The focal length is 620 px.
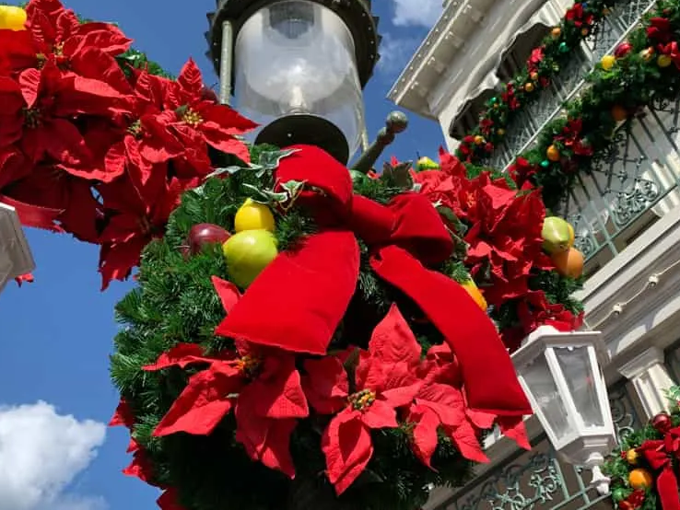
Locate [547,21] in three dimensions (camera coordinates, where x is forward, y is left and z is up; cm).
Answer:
(1112, -371, 417)

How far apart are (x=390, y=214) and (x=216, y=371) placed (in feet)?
1.99

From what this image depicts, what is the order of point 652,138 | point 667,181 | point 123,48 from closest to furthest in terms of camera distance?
1. point 123,48
2. point 652,138
3. point 667,181

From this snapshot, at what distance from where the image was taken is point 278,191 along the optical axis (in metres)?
1.55

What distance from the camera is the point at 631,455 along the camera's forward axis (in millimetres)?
3717

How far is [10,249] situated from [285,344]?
2.97 ft

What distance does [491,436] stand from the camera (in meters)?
5.96

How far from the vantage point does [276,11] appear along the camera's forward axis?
257 centimetres

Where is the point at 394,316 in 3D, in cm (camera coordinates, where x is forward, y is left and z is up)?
(144, -13, -14)

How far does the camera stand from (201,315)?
1402mm

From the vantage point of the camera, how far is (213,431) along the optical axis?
4.80 ft

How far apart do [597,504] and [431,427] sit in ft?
17.4

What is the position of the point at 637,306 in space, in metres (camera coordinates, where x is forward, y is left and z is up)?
(4.94, -2.39, -0.41)

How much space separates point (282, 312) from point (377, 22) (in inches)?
80.3

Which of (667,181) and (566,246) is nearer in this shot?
(566,246)

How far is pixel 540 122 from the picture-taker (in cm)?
754

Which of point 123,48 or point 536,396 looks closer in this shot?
point 123,48

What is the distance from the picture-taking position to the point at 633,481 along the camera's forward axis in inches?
143

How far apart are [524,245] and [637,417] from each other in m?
3.48

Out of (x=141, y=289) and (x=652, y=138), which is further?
(x=652, y=138)

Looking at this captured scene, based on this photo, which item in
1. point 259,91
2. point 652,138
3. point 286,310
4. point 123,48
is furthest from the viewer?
point 652,138

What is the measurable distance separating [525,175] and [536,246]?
3.95 m

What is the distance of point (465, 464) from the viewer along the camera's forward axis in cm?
156
